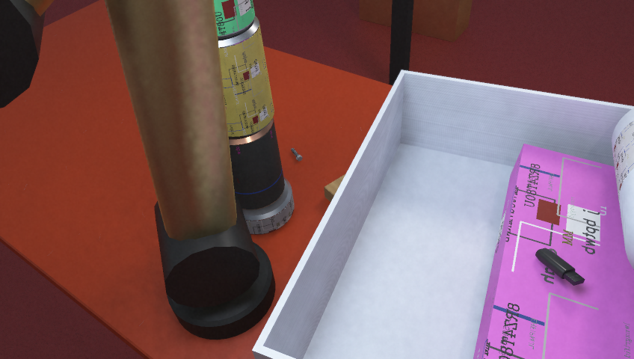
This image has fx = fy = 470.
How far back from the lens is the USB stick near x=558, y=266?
16.8 inches

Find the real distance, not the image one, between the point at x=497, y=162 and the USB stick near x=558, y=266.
9.3 inches

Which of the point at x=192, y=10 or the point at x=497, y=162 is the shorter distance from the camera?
The point at x=192, y=10

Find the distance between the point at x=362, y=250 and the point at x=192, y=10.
13.8 inches

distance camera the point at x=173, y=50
11.6 inches

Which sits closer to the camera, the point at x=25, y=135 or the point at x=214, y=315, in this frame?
The point at x=214, y=315

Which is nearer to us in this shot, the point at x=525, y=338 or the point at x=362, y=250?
The point at x=525, y=338

